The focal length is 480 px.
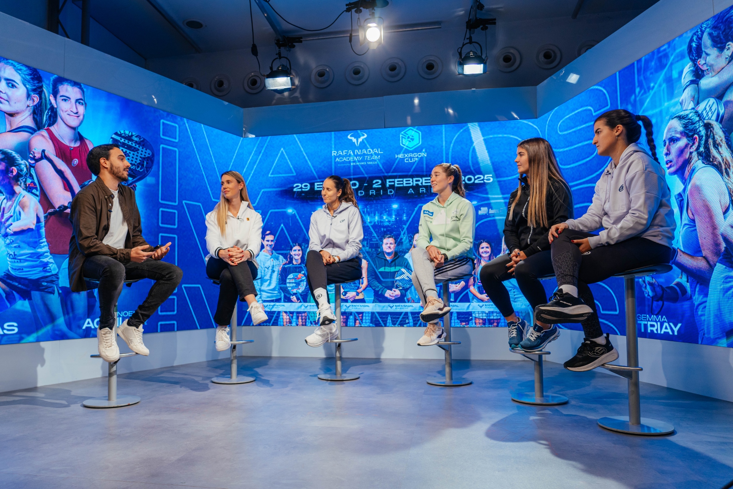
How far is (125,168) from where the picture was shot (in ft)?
10.9

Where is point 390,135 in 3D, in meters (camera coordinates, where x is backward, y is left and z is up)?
(-5.27, -0.26, 1.18)

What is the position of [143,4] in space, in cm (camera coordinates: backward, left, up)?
(-565, 261, 280)

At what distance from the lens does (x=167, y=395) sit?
3.21 metres

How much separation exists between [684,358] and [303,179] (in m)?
3.86

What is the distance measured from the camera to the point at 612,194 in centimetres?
244

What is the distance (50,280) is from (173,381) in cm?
119

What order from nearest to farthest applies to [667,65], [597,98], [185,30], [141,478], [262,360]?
[141,478], [667,65], [597,98], [262,360], [185,30]

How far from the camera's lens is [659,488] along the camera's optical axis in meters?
1.60

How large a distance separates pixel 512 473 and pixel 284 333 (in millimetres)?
3847

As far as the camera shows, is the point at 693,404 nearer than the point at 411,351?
Yes

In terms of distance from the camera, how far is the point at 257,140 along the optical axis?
5598mm

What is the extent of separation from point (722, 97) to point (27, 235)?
4.82 m

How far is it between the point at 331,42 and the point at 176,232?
338 cm

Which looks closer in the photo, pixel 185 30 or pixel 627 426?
pixel 627 426

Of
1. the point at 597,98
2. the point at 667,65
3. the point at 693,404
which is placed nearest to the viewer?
the point at 693,404

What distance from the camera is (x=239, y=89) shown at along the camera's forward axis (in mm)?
6617

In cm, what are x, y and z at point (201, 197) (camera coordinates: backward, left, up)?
(-508, 173, 50)

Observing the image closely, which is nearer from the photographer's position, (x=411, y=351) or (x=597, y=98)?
(x=597, y=98)

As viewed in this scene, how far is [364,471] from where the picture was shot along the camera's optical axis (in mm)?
1767

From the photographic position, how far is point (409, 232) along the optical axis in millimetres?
5125

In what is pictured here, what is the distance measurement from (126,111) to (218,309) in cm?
211

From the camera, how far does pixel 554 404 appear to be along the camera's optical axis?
2.84 meters
